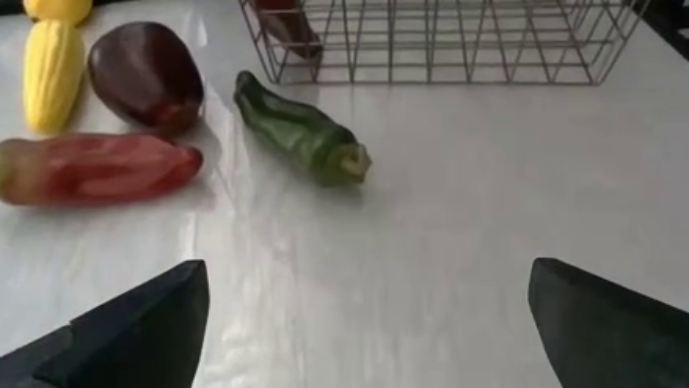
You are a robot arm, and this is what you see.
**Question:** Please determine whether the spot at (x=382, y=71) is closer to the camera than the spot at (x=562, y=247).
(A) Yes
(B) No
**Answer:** B

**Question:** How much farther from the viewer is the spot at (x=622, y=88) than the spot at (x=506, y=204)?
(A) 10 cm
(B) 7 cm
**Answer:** B

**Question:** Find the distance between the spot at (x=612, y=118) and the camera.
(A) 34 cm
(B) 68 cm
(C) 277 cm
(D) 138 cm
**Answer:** A

